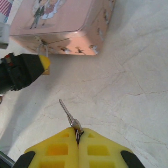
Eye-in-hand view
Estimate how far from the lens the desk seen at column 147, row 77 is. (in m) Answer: 0.261 meters
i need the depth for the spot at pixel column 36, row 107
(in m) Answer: 0.395 meters
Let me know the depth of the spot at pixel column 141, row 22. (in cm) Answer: 29.4 centimeters
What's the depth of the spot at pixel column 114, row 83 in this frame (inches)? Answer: 11.5 inches
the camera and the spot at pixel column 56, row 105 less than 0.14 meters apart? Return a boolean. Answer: false
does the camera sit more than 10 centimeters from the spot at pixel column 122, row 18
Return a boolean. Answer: true
